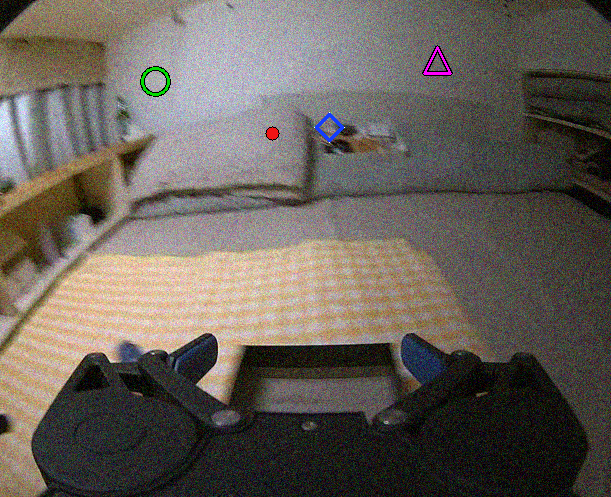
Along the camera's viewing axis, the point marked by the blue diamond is 1114 millimeters out.
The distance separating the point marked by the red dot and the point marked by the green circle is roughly 764 millimeters.
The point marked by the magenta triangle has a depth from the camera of 1003 millimeters.
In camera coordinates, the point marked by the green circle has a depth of 1015 millimeters.
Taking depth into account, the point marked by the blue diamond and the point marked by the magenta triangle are 661 millimeters apart.
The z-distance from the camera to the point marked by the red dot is 921 millimeters.
